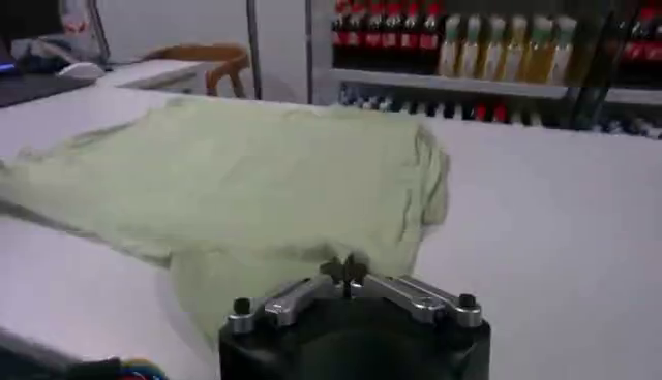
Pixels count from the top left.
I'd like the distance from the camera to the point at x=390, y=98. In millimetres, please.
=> The depth at the point at x=390, y=98 is 1501mm.
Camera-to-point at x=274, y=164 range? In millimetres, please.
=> The distance between the lens and the point at x=274, y=164 is 482mm.
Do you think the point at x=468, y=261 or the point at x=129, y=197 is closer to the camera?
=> Between the point at x=468, y=261 and the point at x=129, y=197, the one more in the foreground is the point at x=468, y=261.
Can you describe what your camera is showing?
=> A gripper is over a pale green piece of fabric spread on a white table, with shelves of bottled drinks and a wooden chair in the background.
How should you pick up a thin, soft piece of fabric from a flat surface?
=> Pinch an edge gently and lift slowly.
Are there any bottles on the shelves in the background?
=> Yes, there are rows of bottles on the shelves.
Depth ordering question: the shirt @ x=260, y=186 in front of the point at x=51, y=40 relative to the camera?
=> Yes
